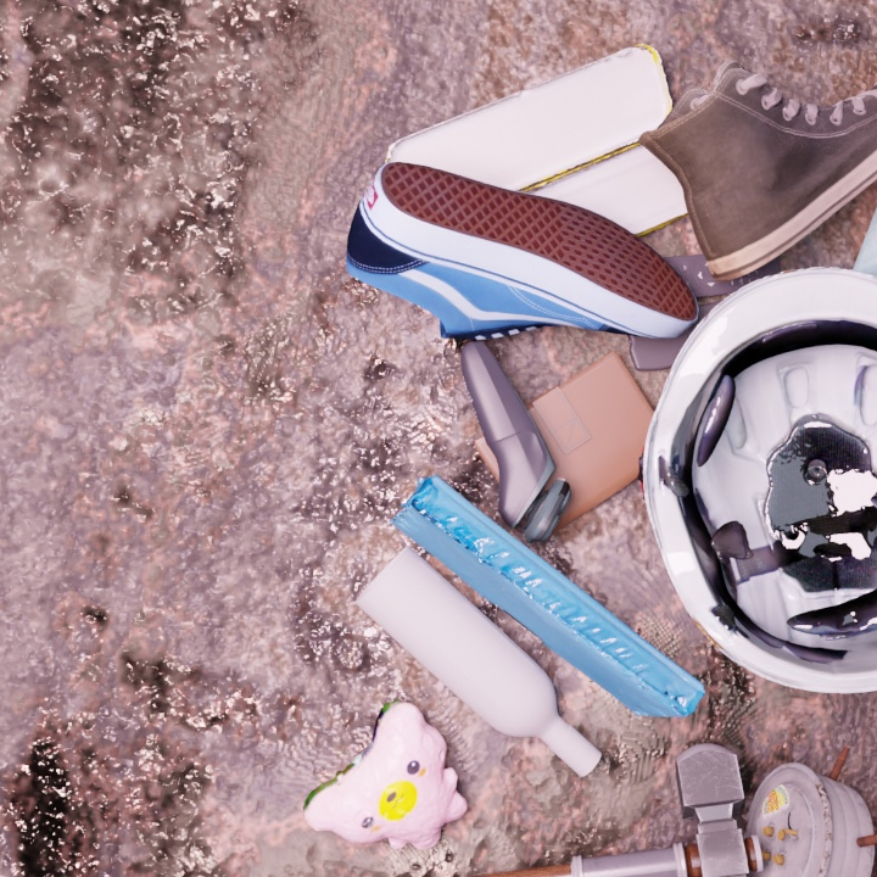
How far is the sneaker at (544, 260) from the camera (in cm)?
75.2
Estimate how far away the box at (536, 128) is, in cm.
78.4
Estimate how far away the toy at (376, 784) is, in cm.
74.9
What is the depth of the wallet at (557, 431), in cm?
79.3
